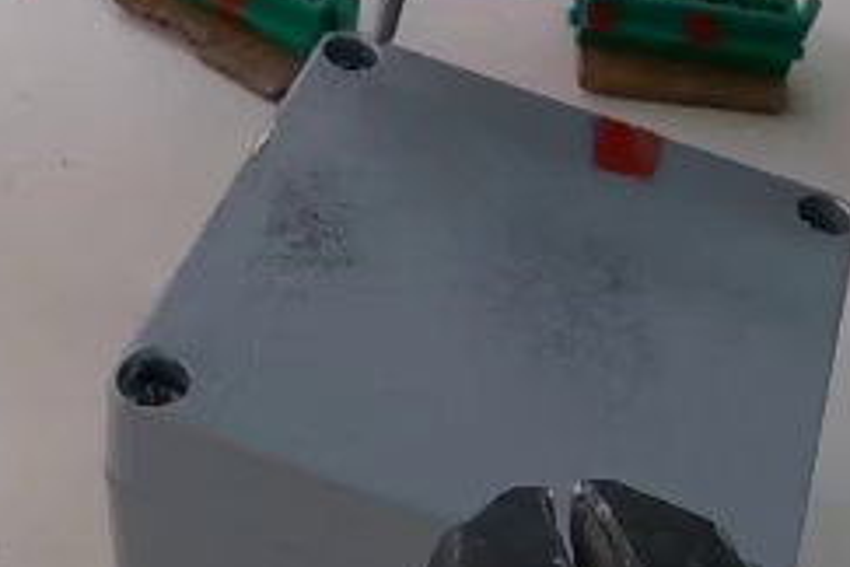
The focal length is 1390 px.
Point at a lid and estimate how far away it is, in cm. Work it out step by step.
Position in the image: (540, 253)
Endpoints: (215, 219), (820, 418)
Size in the image = √((820 - 215)² + (418 - 219)²) = 637 px
Physical size ≈ 6.7 cm
Depth = focal length · physical size / size in the image = 1390 · 6.7 / 637 = 14.6 cm
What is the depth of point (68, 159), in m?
0.22
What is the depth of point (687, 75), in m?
0.23
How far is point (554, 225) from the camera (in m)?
0.16
